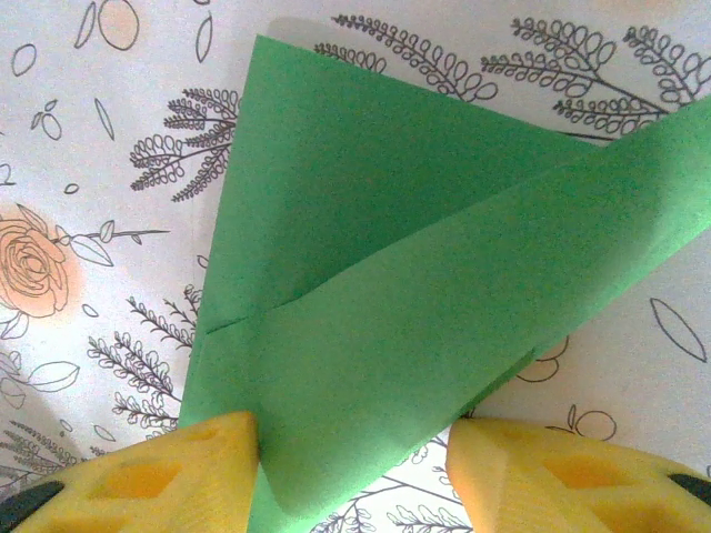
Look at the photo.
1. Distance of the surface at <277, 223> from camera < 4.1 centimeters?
No.
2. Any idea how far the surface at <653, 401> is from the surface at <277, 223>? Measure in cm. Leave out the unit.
7.6
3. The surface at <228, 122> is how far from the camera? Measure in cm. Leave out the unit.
8.2
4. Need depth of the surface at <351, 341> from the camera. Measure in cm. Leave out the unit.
8.0
